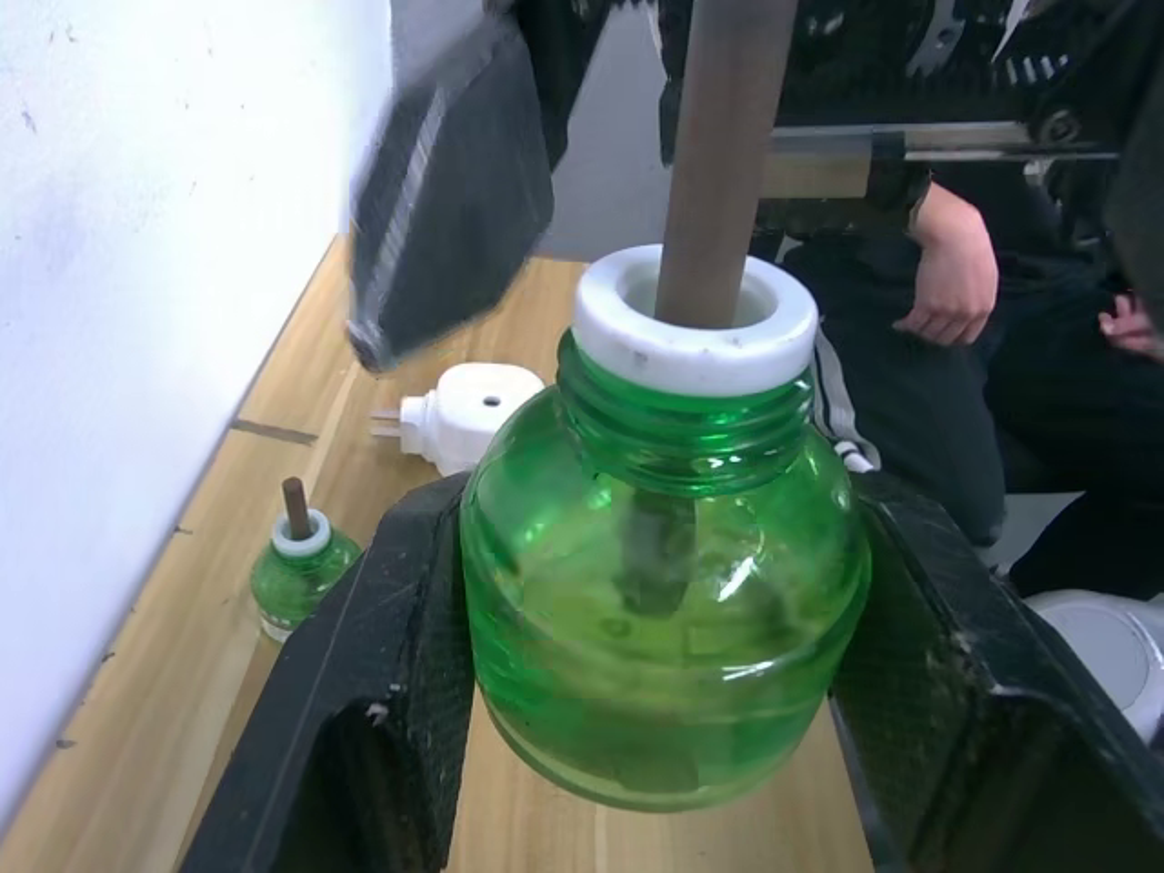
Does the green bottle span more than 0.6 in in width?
yes

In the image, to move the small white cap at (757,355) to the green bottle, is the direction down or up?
down

